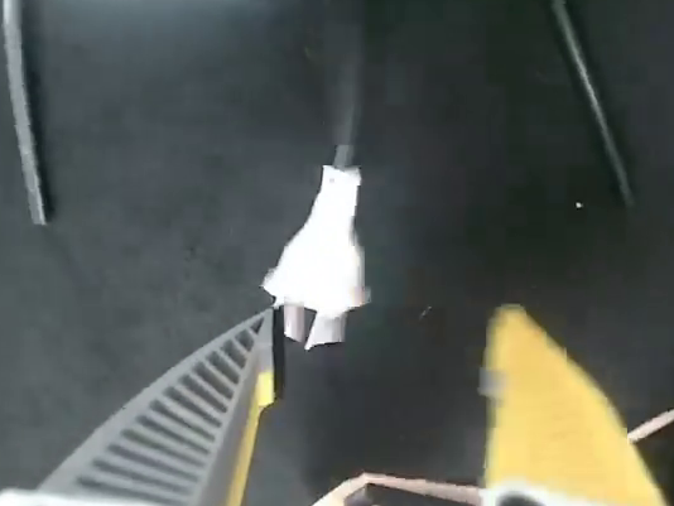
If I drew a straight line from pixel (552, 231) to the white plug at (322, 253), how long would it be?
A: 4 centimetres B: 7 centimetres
B
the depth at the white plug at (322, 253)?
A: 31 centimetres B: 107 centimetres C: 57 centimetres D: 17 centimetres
D
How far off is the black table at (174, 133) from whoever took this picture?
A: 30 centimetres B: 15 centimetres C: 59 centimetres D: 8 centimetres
B
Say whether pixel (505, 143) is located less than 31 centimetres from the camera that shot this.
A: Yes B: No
A
